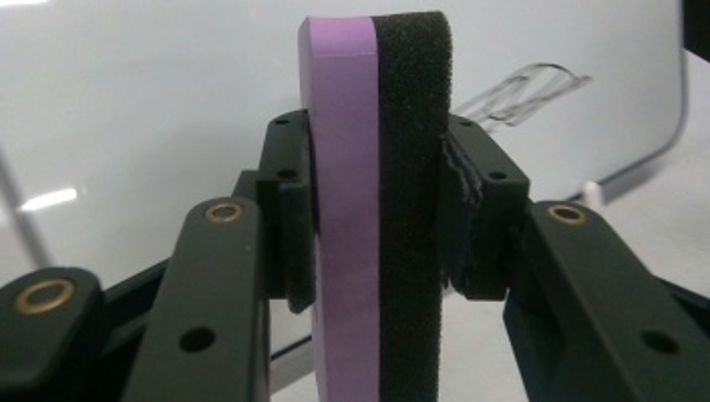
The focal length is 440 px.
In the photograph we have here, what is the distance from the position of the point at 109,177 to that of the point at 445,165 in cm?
12.5

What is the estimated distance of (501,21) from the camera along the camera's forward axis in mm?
228

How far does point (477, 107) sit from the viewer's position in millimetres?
229

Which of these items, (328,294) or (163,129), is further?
(163,129)

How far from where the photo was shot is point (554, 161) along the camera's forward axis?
0.858ft

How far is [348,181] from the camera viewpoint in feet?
0.308

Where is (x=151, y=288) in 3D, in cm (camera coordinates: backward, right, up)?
(-7.4, -3.5, -1.5)

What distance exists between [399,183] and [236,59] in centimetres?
10.7

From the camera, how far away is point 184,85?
161 millimetres

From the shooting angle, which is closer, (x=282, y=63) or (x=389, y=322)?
(x=389, y=322)

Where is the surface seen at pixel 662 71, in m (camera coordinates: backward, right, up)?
(-0.301, 0.211, 0.089)

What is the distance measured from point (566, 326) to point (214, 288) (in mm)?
49

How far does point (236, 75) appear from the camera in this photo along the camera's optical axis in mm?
170

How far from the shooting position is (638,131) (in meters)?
0.298

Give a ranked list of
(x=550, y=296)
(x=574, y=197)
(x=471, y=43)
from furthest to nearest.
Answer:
1. (x=574, y=197)
2. (x=471, y=43)
3. (x=550, y=296)

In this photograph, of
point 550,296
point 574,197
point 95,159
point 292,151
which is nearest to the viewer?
point 550,296

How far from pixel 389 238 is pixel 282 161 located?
0.095 feet

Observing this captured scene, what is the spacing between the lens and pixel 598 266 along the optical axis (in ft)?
0.215

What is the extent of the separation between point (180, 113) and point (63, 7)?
0.050 meters

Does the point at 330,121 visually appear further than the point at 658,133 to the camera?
No

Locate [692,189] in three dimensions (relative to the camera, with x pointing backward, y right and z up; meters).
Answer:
(-0.334, 0.254, 0.009)

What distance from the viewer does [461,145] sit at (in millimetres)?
91

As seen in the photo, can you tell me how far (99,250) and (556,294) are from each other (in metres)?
0.153
